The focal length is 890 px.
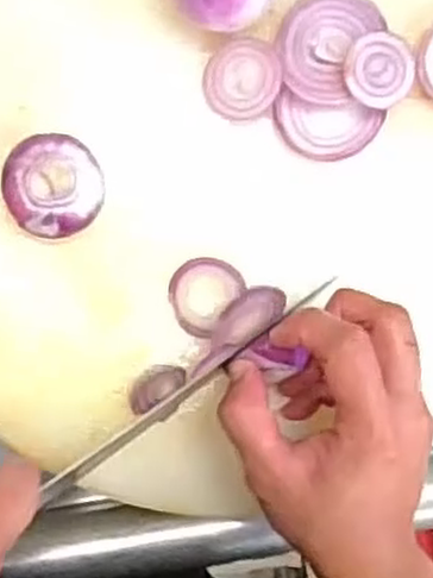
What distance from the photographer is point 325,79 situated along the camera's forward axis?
45.6cm

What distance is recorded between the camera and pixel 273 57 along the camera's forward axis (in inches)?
18.16

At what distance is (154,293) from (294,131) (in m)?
0.111

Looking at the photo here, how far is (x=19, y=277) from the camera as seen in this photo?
17.94 inches

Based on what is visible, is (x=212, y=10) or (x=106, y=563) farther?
(x=106, y=563)

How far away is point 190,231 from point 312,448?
13.5 cm

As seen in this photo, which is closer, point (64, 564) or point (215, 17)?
point (215, 17)

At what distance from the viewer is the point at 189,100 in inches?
18.69

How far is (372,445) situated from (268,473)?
50mm

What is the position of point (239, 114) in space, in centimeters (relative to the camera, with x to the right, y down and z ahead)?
(1.1, -8.7, 46.4)

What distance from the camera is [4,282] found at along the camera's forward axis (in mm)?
453

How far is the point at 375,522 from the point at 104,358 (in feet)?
0.533

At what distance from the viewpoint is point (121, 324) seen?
469mm

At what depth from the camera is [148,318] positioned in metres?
0.472

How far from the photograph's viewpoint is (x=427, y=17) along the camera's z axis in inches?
18.39

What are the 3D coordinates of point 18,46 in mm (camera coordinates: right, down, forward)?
(-100, -120, 455)

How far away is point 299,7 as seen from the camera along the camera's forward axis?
0.467 m

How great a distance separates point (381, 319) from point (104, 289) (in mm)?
144

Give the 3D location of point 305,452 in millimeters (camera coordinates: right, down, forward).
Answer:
(41, 76, 411)

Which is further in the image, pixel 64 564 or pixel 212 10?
pixel 64 564

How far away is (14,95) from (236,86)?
0.112m
